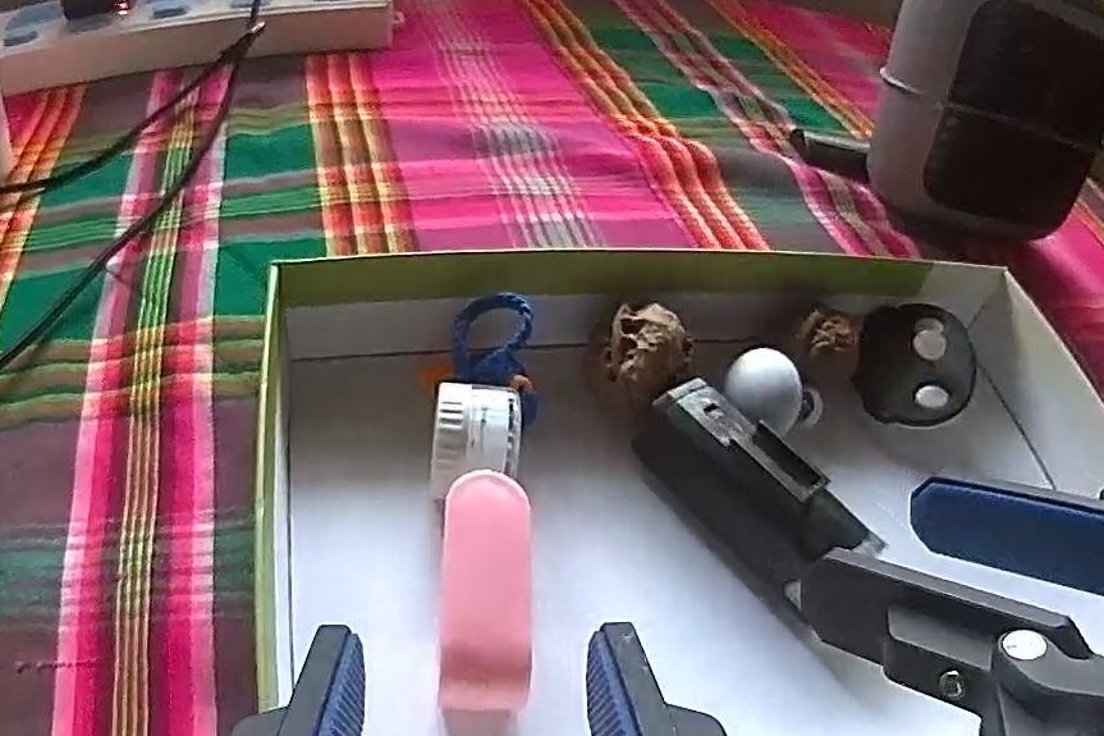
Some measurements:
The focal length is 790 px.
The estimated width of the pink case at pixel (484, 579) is 0.7 inches.
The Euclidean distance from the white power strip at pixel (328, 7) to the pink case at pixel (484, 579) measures 12.2 inches.
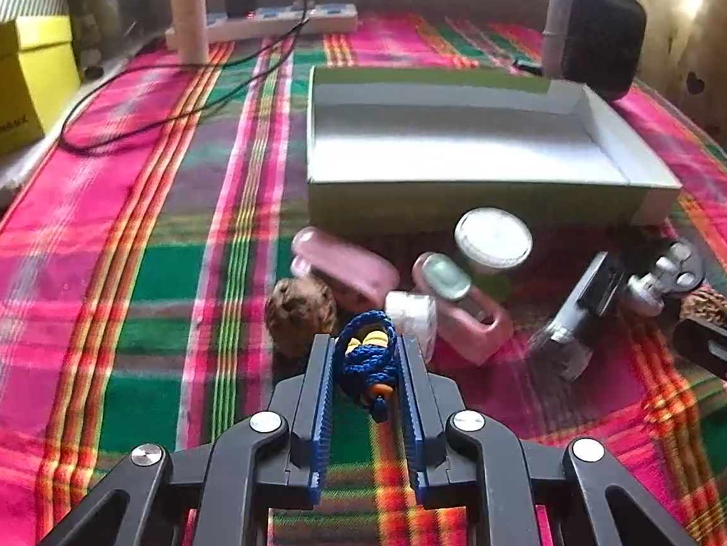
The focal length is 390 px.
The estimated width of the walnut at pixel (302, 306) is 1.1 inches.
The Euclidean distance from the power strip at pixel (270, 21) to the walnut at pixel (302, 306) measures 16.8 inches.
